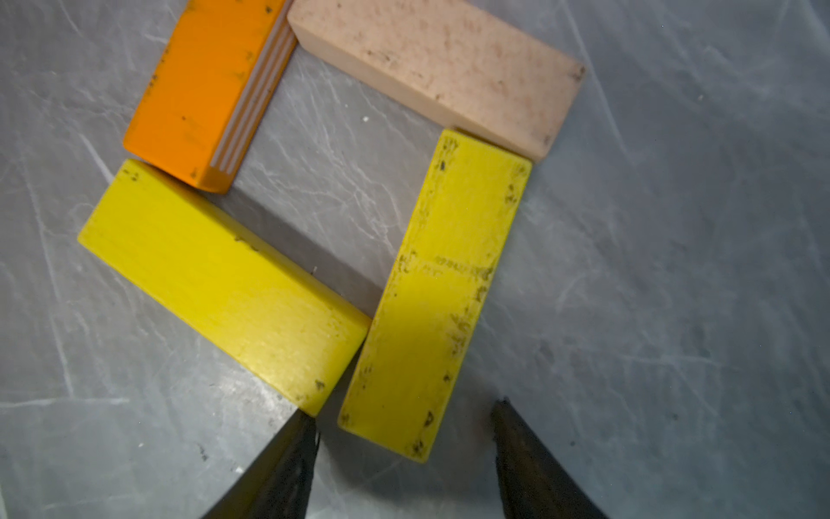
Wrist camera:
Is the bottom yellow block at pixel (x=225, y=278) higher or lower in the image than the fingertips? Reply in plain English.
In the image, the bottom yellow block at pixel (x=225, y=278) appears higher than the fingertips.
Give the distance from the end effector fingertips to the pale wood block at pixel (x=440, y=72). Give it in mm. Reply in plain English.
Straight-line range from the fingertips to the pale wood block at pixel (x=440, y=72): 102 mm.
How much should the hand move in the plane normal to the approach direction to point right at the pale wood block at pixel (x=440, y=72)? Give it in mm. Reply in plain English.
Aligning the claw with the pale wood block at pixel (x=440, y=72) in the gripper's frame takes 9 mm to the right and 94 mm up.
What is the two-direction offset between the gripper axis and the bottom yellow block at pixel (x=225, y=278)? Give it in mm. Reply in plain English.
The sideways and vertical offset from the gripper's axis to the bottom yellow block at pixel (x=225, y=278) is 55 mm to the left and 42 mm up.
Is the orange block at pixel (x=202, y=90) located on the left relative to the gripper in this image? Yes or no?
Yes.
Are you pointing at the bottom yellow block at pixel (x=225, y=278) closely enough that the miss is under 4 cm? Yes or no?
No.
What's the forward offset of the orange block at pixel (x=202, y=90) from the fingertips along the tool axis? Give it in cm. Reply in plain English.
Counting only the direction the gripper points, the orange block at pixel (x=202, y=90) is ahead of the jaw tips by 3.8 cm.
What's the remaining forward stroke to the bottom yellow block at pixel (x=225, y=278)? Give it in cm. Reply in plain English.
The gripper's remaining advance to be level with the bottom yellow block at pixel (x=225, y=278) is 1.2 cm.
